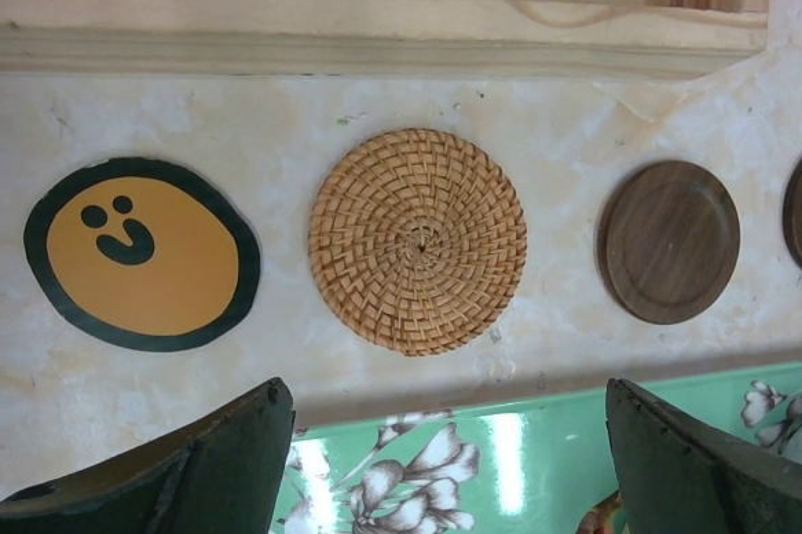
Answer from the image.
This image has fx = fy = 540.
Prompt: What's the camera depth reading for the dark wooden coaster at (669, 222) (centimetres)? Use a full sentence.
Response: The picture puts the dark wooden coaster at (669, 222) at a depth of 29.4 centimetres.

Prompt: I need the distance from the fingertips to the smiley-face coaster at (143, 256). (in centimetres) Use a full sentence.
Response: The smiley-face coaster at (143, 256) sits 16.1 centimetres from the gripper's fingertips.

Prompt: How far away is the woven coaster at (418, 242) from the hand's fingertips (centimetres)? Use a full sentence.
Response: The separation between the fingertips and the woven coaster at (418, 242) measures 12.5 centimetres.

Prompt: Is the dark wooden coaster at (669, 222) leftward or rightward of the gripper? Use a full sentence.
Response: To bring the tool in line with the dark wooden coaster at (669, 222), nudge it right.

